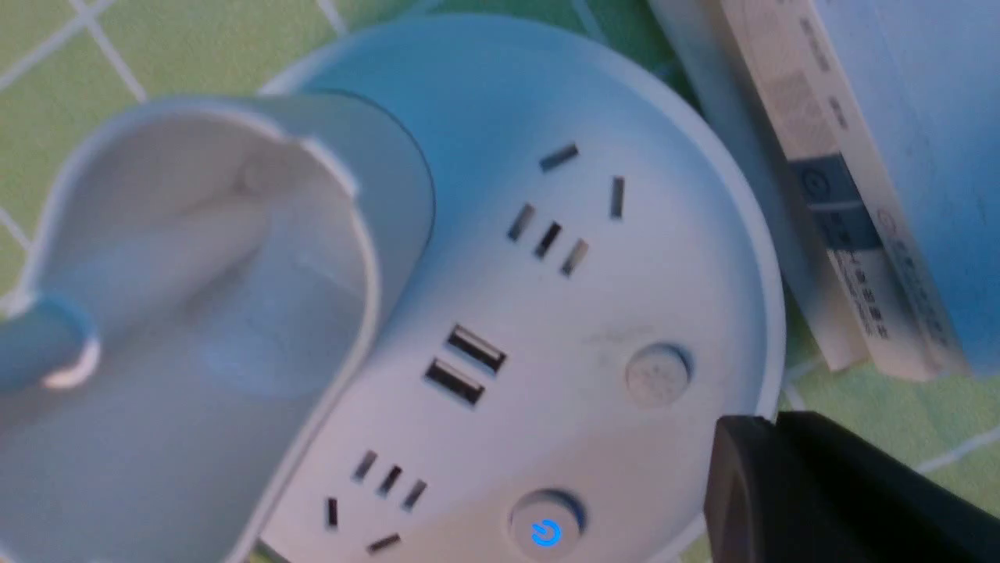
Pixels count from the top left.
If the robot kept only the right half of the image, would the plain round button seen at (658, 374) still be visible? Yes
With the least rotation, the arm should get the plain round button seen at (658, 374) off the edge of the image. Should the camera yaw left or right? Left
